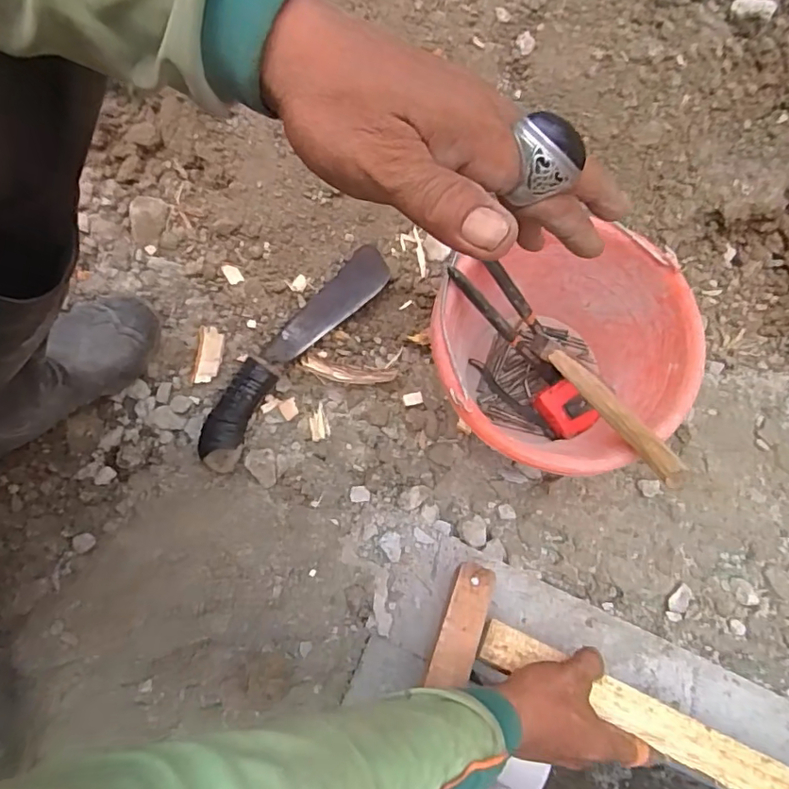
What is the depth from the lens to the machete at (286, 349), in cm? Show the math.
Edges: (377, 248), (201, 461)
Actual size parallel to the image plane ≈ 32.4 cm
Size in the image = sqrt((377 - 201)^2 + (461 - 248)^2) = 276 px
Focal length ≈ 530 px
Distance = focal length * actual size / size in the image = 530 * 32.4 / 276 = 62.2 cm
